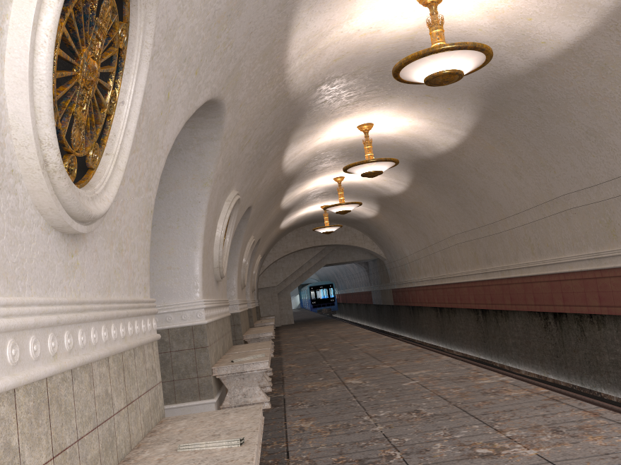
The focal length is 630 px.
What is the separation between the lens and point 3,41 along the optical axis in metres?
1.77

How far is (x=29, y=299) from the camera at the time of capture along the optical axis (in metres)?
1.94

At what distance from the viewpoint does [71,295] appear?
2405mm

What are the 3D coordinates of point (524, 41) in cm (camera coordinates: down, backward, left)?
(-223, -731, -249)

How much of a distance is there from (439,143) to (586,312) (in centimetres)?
400

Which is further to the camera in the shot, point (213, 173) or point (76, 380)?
point (213, 173)

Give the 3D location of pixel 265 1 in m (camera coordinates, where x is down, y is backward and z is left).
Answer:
(-1.72, -4.65, 0.33)

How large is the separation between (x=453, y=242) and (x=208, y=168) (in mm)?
10984

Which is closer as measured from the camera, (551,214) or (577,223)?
(577,223)

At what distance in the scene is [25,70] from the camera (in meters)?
1.80

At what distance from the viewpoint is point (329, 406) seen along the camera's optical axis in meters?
6.27

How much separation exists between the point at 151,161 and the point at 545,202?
829 cm

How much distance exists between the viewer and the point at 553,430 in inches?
169

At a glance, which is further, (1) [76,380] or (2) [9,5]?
(1) [76,380]

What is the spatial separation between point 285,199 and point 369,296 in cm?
1790

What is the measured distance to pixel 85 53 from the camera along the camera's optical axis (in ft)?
7.59

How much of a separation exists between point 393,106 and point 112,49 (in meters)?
7.98

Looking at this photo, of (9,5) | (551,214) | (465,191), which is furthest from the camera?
(465,191)

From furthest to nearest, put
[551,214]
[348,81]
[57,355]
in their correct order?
[551,214] → [348,81] → [57,355]

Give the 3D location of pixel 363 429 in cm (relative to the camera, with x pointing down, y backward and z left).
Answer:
(160, -507, -43)

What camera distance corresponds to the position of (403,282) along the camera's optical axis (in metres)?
23.7

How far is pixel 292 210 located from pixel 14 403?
678 inches

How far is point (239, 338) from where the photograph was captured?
12.5 m
